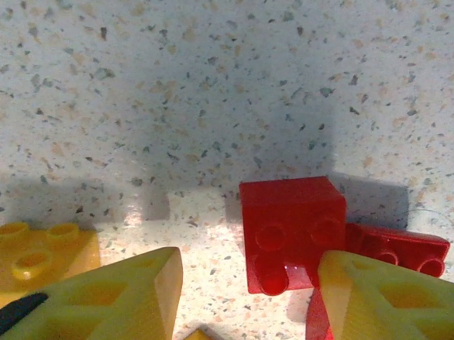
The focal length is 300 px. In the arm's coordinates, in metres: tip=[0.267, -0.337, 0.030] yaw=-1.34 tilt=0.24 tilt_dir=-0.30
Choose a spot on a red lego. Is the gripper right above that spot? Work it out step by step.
Red lego: at (293, 218)
Where the gripper would land: (251, 264)
Error right in the picture ≈ 0.012 m
Error up in the picture ≈ 0.015 m
Picture right, in the arm's axes = (cos(yaw), sin(yaw)) = (cos(-1.34), sin(-1.34)) = (0.229, -0.973)
Picture up, in the arm's axes = (-sin(yaw), cos(yaw)) = (0.973, 0.229)
Move = error right × picture right + error up × picture up = 0.012 × (0.229, -0.973) + 0.015 × (0.973, 0.229) = (0.017, -0.008) m
New position = tip + move = (0.267, -0.337) + (0.017, -0.008) = (0.284, -0.345) m
Length of the move = √(0.017² + (-0.008)²) = 0.019 m
Lined up (within 0.02 m)? 0.019 < 0.02, so yes
